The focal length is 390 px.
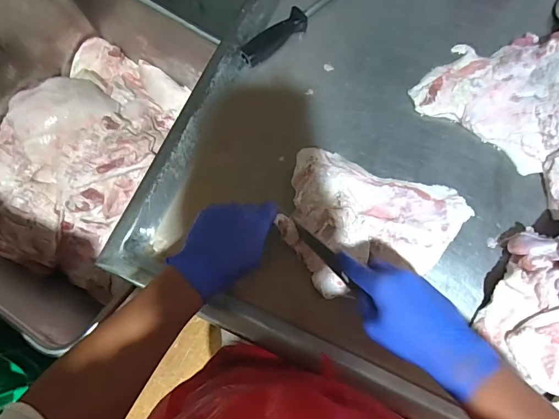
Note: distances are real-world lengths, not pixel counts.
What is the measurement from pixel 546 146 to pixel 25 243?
1094mm

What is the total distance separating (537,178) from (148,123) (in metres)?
0.882

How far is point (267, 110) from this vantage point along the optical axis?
616 millimetres

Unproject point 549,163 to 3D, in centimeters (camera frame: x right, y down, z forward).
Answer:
(39.1, -6.7, 57.0)

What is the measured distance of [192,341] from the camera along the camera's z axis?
4.059 feet

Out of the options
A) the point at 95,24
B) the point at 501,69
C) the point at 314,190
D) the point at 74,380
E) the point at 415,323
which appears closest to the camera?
the point at 74,380

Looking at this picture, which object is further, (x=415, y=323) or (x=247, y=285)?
(x=247, y=285)

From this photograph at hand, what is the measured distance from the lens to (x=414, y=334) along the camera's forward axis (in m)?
0.397

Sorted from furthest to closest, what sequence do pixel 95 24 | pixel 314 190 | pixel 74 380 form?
1. pixel 95 24
2. pixel 314 190
3. pixel 74 380

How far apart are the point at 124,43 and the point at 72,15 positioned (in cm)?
14.1

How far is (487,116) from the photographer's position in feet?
1.937

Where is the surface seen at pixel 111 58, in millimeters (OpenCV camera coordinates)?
(-494, -444, 1155)

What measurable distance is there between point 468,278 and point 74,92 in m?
0.971

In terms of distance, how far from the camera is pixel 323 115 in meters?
0.620

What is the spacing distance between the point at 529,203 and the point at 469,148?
0.391 ft

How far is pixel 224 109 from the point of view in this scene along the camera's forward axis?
0.608 metres

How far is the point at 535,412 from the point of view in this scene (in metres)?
0.336

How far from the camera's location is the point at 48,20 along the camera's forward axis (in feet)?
3.335

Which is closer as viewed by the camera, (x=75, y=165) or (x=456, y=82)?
(x=456, y=82)

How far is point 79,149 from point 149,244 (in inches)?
20.69

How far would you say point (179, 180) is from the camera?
0.587 m

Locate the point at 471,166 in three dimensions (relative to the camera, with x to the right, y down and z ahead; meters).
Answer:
(0.292, -0.066, 0.597)
